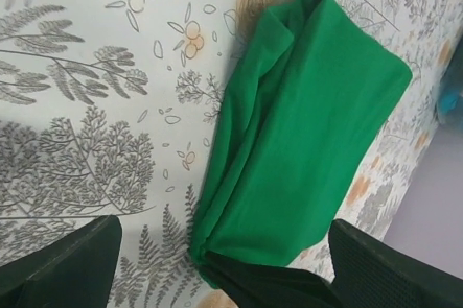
**Question:** Is the gripper going to be short of the green cloth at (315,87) even after moving 2 inches in the direction it points? (Y/N)
**Answer:** Y

**Question:** Does aligning the hand with the green cloth involve moving right? (Y/N)
**Answer:** Y

